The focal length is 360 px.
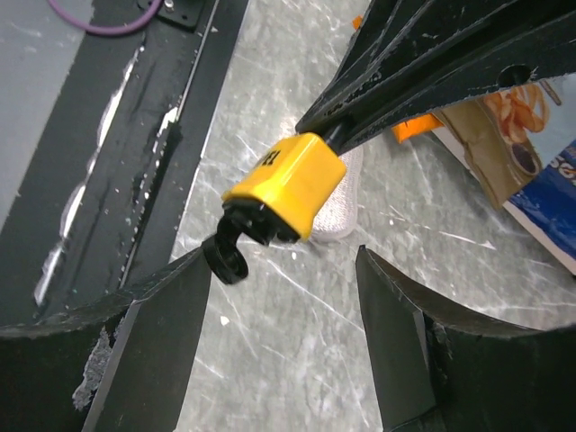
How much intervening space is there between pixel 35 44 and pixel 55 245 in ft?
0.715

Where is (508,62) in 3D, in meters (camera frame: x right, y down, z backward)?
(0.068, -0.048, -0.110)

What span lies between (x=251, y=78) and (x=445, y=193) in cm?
31.0

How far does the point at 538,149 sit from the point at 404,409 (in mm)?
530

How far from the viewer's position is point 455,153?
50.0 cm

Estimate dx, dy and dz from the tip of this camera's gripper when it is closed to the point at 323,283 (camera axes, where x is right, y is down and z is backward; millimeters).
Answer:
(40, 65, -274)

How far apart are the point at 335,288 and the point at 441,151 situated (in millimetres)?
262

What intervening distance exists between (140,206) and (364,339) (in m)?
0.299

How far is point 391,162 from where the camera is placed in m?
0.487

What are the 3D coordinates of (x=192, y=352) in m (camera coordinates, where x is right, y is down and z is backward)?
(-0.036, 0.048, -0.124)

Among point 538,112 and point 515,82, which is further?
point 538,112

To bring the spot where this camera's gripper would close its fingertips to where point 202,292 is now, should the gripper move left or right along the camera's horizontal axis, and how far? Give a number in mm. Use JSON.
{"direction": "left", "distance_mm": 30}

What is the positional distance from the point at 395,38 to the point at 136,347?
0.414 ft

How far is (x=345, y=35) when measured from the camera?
0.506 metres

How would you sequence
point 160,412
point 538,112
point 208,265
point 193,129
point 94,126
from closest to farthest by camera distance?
point 160,412 < point 208,265 < point 94,126 < point 193,129 < point 538,112

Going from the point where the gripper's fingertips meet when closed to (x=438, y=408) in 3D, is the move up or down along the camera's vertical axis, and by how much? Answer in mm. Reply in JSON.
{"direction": "down", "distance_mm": 19}

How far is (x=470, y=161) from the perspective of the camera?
469mm

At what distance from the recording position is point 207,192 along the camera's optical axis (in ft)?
1.323

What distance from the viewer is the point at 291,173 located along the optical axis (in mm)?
126

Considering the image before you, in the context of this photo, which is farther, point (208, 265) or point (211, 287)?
point (211, 287)

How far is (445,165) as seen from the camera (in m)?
0.515

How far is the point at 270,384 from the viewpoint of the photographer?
1.255ft

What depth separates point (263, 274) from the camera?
404mm

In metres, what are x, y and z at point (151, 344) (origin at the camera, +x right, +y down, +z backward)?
(-0.037, 0.034, -0.091)

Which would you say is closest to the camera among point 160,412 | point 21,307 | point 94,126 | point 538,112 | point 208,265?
point 160,412

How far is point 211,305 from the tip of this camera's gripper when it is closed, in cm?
25.8

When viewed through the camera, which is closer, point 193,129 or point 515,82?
point 515,82
